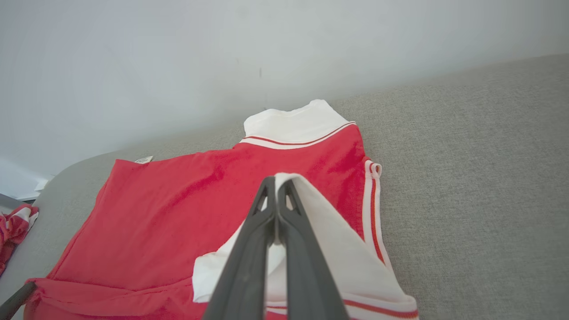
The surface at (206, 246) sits 231 mm from the camera.
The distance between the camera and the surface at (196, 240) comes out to 239 mm.
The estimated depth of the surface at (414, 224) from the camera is 180 mm.
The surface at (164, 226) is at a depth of 265 mm.
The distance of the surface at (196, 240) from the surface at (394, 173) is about 219 mm.
